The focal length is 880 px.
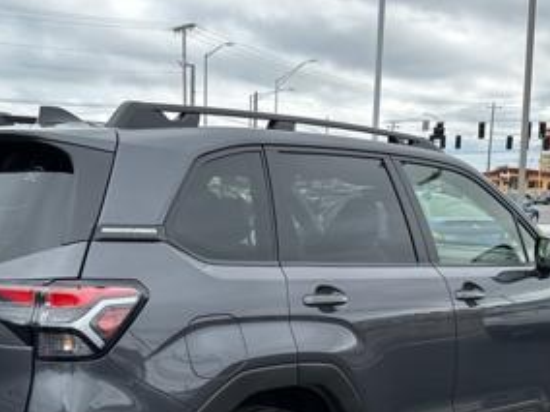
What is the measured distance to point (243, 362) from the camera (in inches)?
116

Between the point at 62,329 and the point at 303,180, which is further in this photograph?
the point at 303,180

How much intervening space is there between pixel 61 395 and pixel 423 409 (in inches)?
69.8

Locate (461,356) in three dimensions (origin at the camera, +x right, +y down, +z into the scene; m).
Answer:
(0.84, 0.68, 3.96)

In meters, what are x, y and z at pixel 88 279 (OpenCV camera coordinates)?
(-0.57, 0.23, 2.67)

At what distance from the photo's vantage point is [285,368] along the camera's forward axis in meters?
3.08

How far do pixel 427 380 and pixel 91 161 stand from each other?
1.76 meters

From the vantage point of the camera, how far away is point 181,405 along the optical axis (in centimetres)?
277

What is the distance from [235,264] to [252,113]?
0.75 metres

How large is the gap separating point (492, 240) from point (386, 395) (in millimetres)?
1285

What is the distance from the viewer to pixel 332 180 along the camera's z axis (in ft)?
12.1

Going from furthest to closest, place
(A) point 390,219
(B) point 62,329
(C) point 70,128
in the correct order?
(A) point 390,219 → (C) point 70,128 → (B) point 62,329

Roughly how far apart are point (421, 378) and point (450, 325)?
297mm

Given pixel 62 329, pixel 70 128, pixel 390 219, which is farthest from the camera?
pixel 390 219

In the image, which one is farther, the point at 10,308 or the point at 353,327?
the point at 353,327

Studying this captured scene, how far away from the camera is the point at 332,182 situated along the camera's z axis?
369 centimetres

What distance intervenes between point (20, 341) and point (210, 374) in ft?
2.04

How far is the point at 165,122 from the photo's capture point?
10.9 ft

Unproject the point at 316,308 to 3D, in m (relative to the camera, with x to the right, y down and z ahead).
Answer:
(0.16, 0.38, 3.27)

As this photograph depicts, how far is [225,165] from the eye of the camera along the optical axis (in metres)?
3.24

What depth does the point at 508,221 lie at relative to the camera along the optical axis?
15.2 ft

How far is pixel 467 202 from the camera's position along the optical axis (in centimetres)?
446

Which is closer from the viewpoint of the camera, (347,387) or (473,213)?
(347,387)
